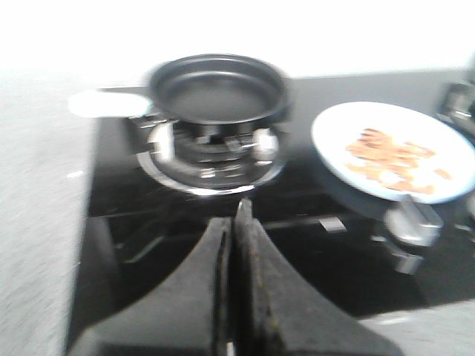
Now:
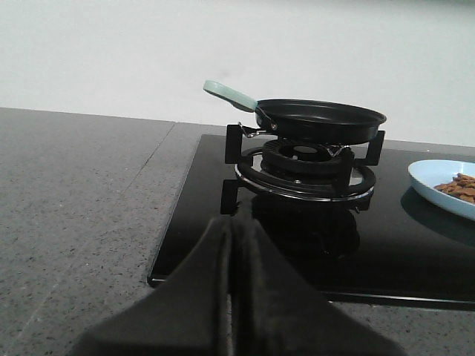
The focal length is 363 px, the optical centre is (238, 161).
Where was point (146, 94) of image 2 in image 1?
[25, 35]
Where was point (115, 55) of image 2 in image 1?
out of view
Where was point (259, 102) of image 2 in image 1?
[158, 70]
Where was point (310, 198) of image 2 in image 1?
[221, 192]
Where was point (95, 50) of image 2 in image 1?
out of view
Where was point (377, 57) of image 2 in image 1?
out of view
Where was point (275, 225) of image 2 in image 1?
[185, 242]
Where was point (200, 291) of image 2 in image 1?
on the gripper
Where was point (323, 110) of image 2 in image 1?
[233, 64]
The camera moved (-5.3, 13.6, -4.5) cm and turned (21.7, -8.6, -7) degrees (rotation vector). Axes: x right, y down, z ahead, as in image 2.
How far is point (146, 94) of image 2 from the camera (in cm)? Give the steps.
Match in image 1: (25, 35)
Lens distortion: small
With the camera's turn undone = (25, 35) rotated by (-21.7, 8.6, 7) degrees = (110, 162)
Parallax in y = 162 - 94 = 68 px
Pixels from centre = 162 - 161 = 1 px
Depth = (focal length * move down - pixels from centre * move ahead) / parallax = (363 * 13.6 - 1 * (-4.5)) / 68 = (4936.8 - (-4.5)) / 68 = 4941.3 / 68 = 72.7 cm
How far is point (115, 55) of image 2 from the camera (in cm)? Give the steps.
Match in image 1: out of view, so can't triangulate
Estimated depth: about 69.2 cm
